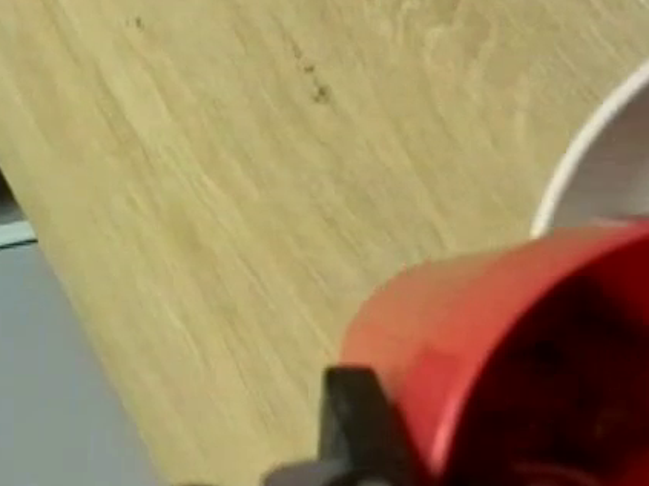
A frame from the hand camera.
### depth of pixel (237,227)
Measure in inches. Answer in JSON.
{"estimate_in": 18.8}

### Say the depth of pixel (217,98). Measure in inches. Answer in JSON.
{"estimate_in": 18.4}

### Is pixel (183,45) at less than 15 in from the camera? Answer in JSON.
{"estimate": false}

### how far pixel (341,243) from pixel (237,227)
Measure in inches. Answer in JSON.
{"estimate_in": 2.8}

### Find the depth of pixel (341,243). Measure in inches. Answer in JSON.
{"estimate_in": 16.6}

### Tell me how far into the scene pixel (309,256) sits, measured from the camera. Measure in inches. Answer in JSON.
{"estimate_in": 17.3}

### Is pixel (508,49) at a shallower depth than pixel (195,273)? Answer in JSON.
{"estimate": true}

